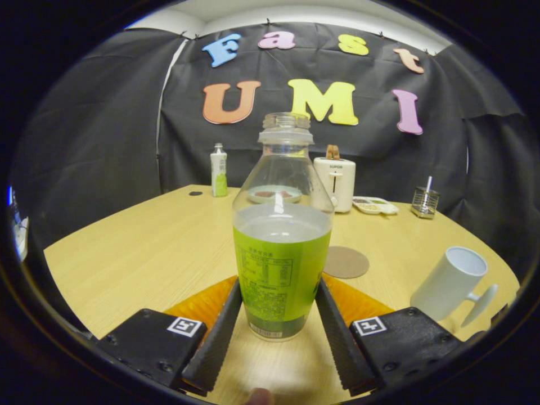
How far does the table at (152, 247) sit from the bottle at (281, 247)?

28.7 cm

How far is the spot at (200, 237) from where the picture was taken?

32.6 cm

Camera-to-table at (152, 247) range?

26.5 cm

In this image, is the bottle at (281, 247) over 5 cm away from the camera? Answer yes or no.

Yes

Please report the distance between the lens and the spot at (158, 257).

24.0 cm

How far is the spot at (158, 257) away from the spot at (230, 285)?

19.3 cm

